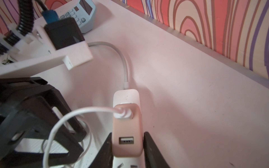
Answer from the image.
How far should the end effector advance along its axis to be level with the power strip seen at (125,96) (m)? 0.057
